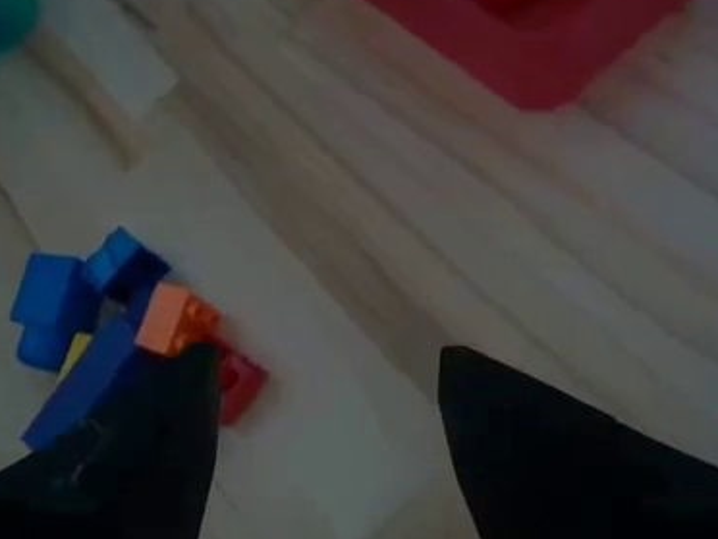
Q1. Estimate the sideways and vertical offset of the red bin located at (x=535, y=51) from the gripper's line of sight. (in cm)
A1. 9.0 cm to the right; 4.7 cm up

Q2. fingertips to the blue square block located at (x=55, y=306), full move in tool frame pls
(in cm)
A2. 12.4 cm to the left; 7.8 cm down; 19.4 cm forward

